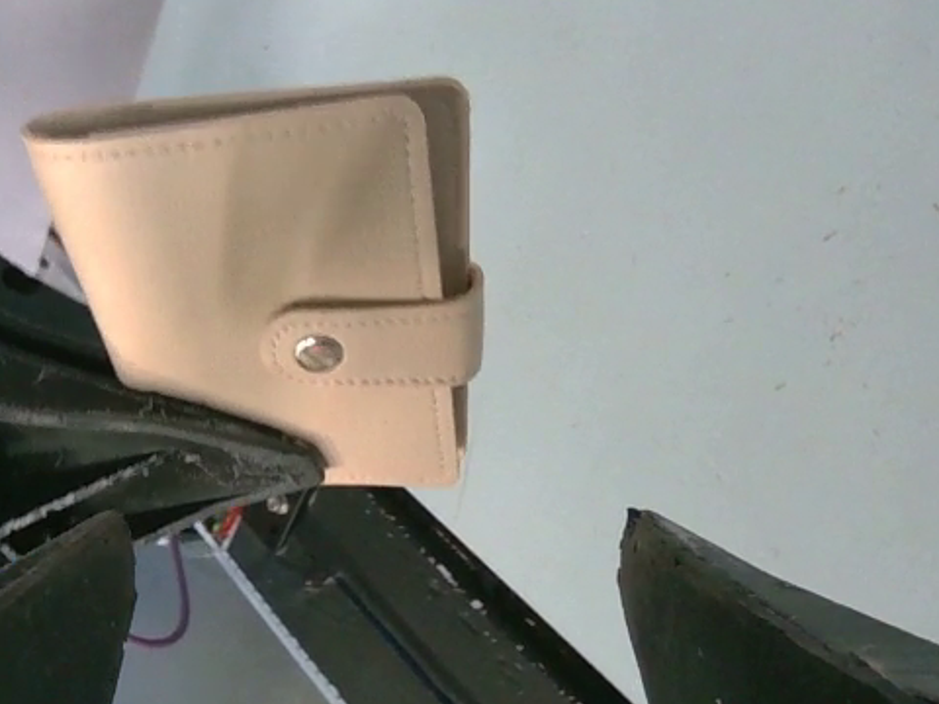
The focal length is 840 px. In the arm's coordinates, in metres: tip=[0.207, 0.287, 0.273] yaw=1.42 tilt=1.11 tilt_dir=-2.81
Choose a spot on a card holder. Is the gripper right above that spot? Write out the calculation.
Card holder: pixel (259, 212)
Going straight down, the gripper lands at: (812, 488)
Gap right in the picture ≈ -0.022 m
Gap up in the picture ≈ 0.058 m
Picture right, in the arm's axes = (cos(yaw), sin(yaw)) = (cos(1.42), sin(1.42)) = (0.150, 0.989)
Picture up, in the arm's axes = (-sin(yaw), cos(yaw)) = (-0.989, 0.150)
Move = gap right · picture right + gap up · picture up = -0.022 · (0.150, 0.989) + 0.058 · (-0.989, 0.150) = (-0.061, -0.013) m
Target = tip + move = (0.207, 0.287) + (-0.061, -0.013) = (0.146, 0.274) m
Distance to move = √((-0.061)² + (-0.013)²) = 0.062 m
Lined up (within 0.02 m)? 0.062 ≥ 0.02, so no
